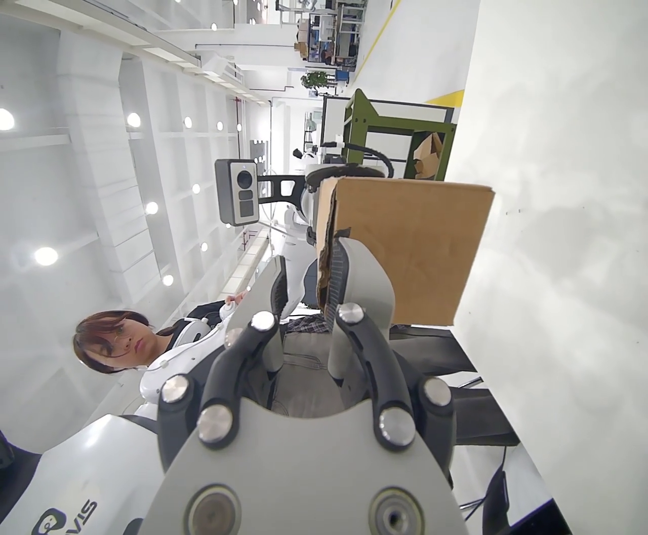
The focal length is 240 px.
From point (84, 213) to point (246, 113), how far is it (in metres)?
3.626

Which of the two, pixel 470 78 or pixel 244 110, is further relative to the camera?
pixel 244 110

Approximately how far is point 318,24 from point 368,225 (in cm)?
438.0

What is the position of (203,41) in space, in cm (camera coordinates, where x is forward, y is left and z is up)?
(377.2, 197.1, 357.1)

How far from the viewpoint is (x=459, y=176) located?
0.436 meters

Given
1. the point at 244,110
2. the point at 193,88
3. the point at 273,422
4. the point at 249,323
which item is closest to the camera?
the point at 273,422

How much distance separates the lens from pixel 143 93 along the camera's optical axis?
3.569 m

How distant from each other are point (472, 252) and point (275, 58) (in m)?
4.973

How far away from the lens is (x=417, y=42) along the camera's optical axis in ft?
5.595

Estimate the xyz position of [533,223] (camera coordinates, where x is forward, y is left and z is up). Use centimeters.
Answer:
(28.2, -26.1, 3.9)

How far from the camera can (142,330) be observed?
64.1 cm

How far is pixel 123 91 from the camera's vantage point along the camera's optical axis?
11.562 ft

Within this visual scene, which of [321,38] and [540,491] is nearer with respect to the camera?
[540,491]

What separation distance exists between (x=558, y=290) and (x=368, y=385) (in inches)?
12.13

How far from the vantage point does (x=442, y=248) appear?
0.137 m

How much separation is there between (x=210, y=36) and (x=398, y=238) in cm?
542.6

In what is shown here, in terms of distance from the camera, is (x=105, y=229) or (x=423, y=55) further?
(x=105, y=229)

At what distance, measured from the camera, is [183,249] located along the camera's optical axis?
14.914 ft

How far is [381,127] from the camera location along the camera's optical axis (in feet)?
2.403

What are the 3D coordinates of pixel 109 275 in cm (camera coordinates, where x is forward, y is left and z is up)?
(349.1, 323.6, -31.2)

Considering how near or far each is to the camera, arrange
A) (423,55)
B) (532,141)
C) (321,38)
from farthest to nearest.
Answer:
(321,38) > (423,55) > (532,141)

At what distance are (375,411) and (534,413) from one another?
13.87 inches

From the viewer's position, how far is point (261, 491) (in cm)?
4.4
